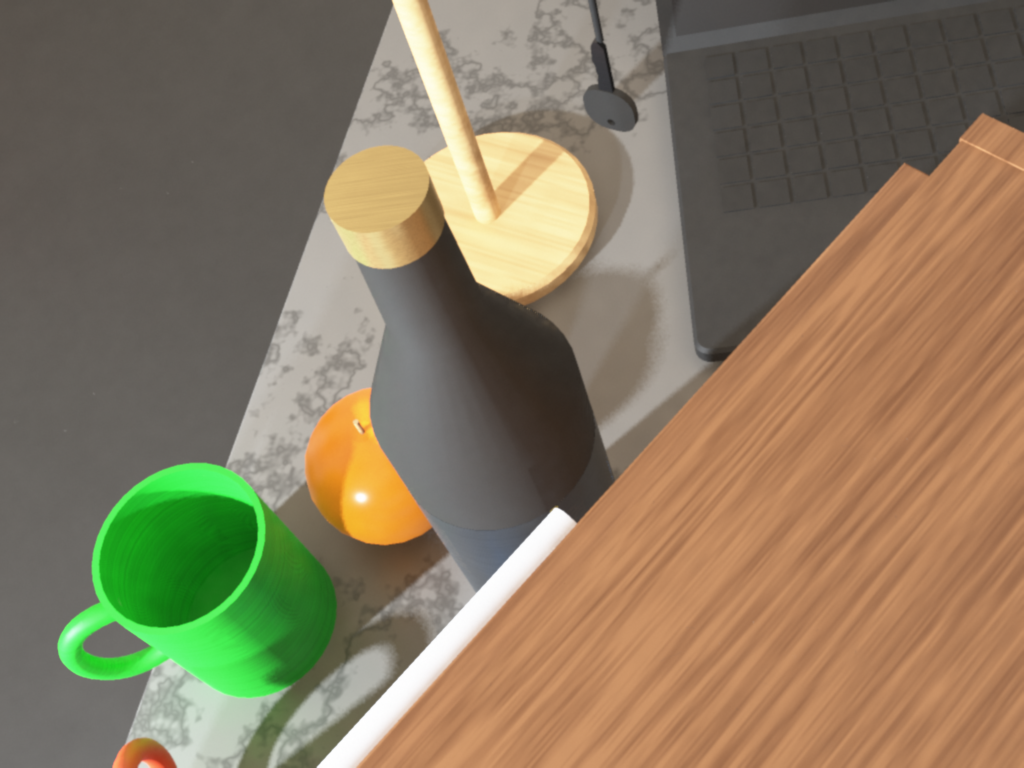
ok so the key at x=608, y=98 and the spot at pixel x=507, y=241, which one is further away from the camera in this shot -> the spot at pixel x=507, y=241
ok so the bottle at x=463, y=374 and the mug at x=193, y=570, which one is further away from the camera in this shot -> the mug
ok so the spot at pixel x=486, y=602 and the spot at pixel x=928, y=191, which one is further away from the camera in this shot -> the spot at pixel x=486, y=602
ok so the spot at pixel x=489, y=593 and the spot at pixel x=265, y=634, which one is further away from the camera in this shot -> the spot at pixel x=265, y=634
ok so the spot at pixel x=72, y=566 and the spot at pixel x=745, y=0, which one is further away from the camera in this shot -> the spot at pixel x=72, y=566
